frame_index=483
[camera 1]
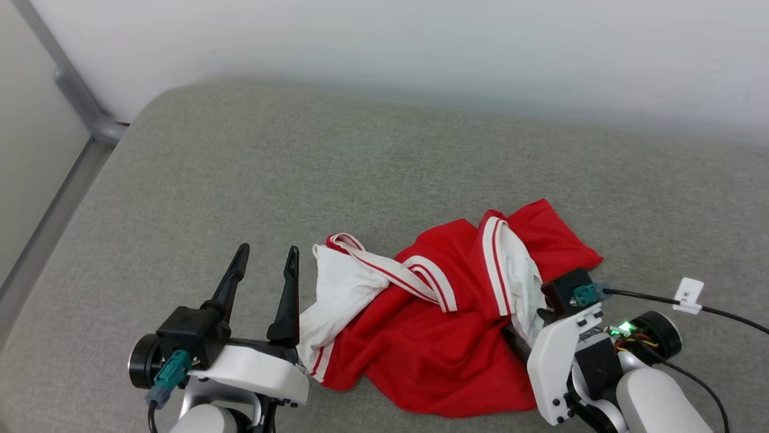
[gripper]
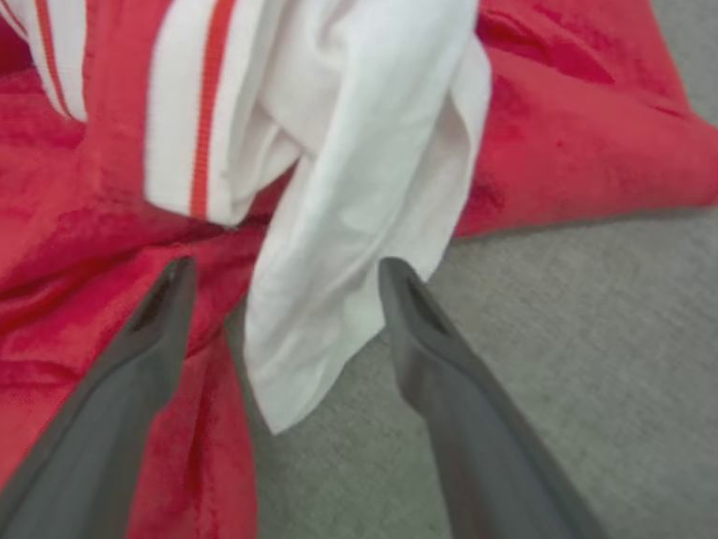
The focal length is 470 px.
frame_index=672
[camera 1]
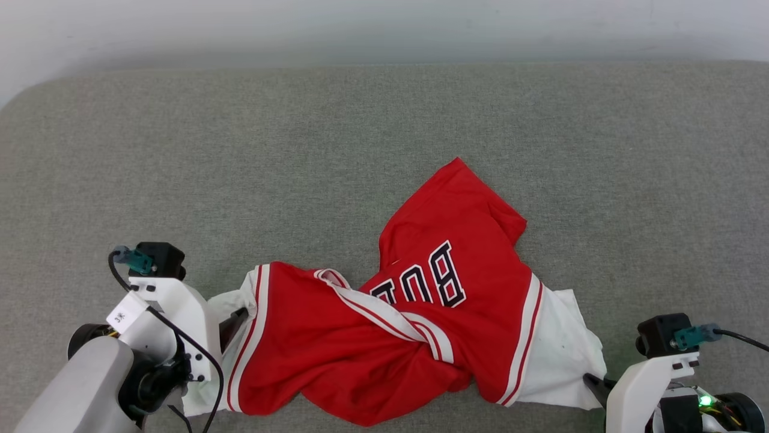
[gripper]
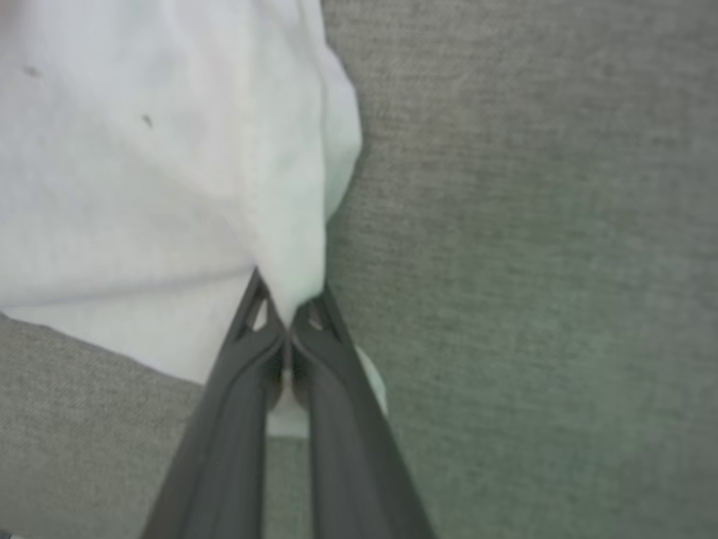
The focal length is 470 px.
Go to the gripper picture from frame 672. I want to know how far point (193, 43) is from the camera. Around 8.3 cm.
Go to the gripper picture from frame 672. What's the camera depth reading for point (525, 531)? It's about 10.8 cm away.
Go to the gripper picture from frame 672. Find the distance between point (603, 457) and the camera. I'd estimate 10.3 cm.
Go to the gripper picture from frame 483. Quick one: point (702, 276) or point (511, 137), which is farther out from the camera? It's point (702, 276).
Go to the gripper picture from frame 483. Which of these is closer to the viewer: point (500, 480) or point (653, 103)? Point (500, 480) is closer.
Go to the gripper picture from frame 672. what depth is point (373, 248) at Around 9.7 cm.
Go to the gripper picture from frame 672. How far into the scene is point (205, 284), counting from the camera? About 10.0 cm.
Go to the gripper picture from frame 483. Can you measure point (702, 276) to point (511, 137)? roughly 8.2 cm
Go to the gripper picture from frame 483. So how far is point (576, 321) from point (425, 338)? Straight line: 8.2 cm.
